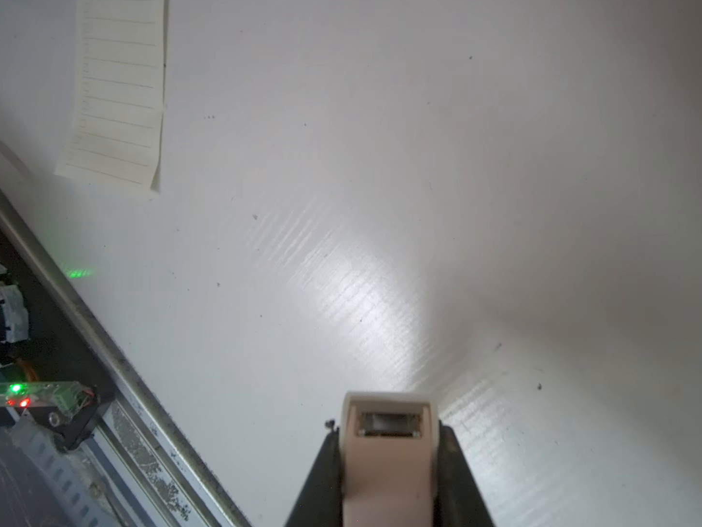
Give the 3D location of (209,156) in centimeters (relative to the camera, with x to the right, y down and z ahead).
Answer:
(-7.3, -5.2, 17.9)

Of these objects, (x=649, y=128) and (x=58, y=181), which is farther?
(x=58, y=181)

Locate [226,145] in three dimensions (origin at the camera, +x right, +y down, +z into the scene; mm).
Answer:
(-63, -56, 174)

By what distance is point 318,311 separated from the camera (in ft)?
0.541

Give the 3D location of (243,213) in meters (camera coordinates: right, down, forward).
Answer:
(-0.054, -0.024, 0.175)

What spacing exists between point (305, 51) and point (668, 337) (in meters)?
0.186

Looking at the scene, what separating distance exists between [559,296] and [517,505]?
3.60 inches

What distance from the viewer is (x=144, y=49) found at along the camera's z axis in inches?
7.34

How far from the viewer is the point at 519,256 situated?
0.127 meters

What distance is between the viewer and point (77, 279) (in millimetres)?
233

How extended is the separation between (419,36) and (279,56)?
0.066 m

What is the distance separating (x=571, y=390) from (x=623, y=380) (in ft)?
0.061

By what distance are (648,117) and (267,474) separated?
0.783 ft

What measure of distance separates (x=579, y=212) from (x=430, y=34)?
89 millimetres

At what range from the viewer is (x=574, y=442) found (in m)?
0.127

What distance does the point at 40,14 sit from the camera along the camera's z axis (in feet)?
0.699

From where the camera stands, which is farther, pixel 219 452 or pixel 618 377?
pixel 219 452

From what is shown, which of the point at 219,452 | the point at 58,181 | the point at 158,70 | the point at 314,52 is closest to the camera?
the point at 314,52

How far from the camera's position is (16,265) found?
24.6 centimetres

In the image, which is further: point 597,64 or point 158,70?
point 158,70

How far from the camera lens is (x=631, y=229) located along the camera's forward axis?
0.112 metres

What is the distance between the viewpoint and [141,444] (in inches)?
8.99

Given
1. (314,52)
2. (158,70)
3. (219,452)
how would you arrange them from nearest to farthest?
(314,52) < (158,70) < (219,452)
